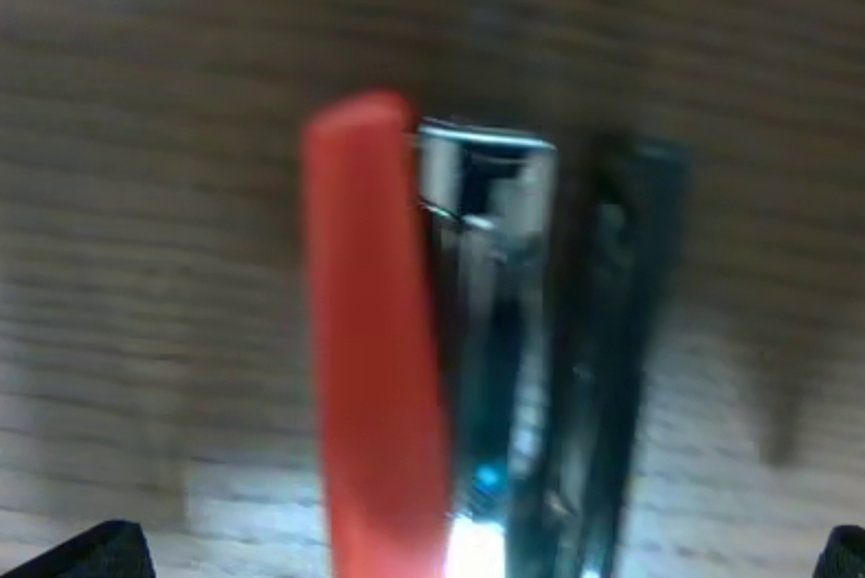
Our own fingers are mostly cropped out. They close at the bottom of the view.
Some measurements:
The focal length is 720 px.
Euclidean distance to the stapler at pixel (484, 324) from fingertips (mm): 36
